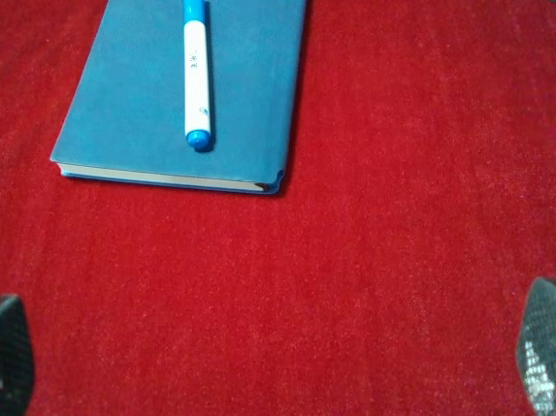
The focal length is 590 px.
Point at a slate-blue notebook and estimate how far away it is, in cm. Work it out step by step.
Position in the image: (121, 134)
Endpoints: (86, 62), (295, 81)
Size in pixels = √((295 - 86)² + (81 - 62)²) = 210 px
True size ≈ 15.1 cm
Distance from the camera = focal length · true size / size in pixels = 590 · 15.1 / 210 = 42.4 cm
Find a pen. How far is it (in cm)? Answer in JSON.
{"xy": [194, 30], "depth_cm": 42.4}
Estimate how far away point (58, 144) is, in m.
0.388
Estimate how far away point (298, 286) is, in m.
0.349
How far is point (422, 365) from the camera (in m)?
0.324
